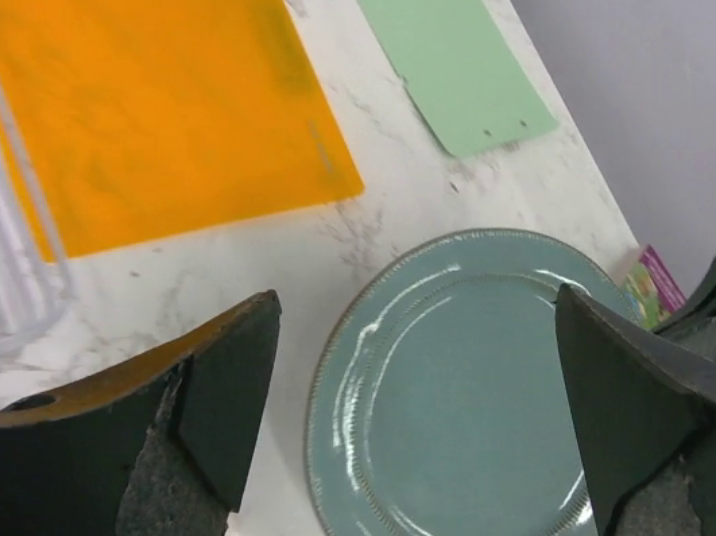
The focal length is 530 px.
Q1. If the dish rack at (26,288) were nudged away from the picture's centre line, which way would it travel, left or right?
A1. left

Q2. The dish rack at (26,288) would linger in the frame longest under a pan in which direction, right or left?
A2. left

